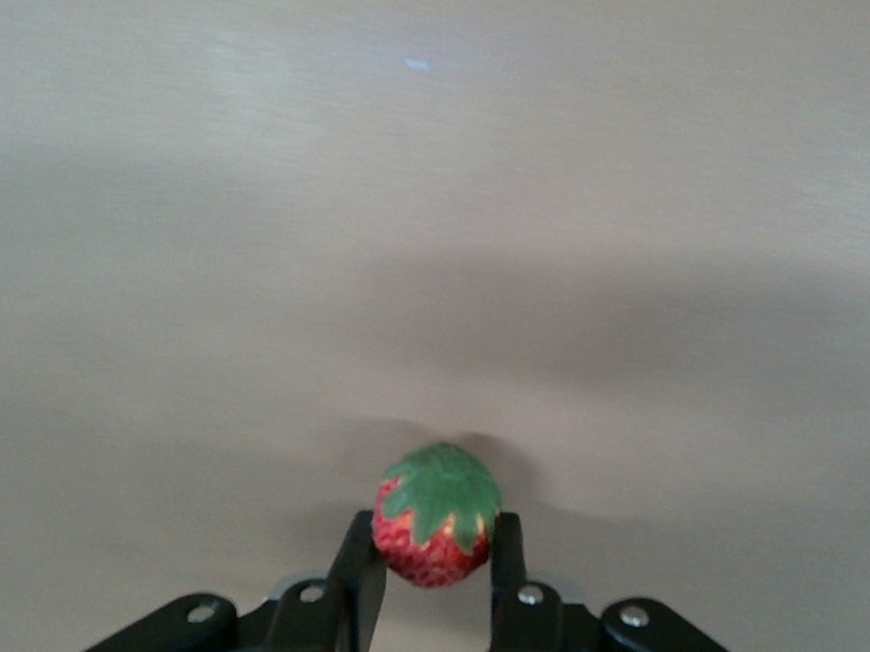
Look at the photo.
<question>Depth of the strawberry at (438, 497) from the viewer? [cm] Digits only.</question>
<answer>13.7</answer>
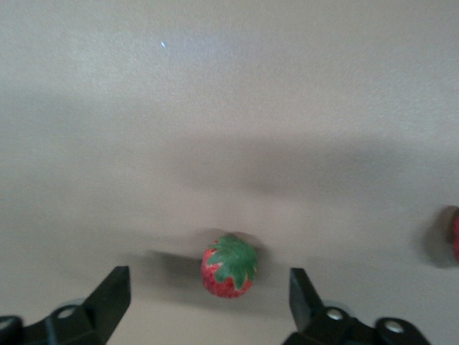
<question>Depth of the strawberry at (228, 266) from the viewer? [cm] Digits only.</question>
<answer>14.2</answer>
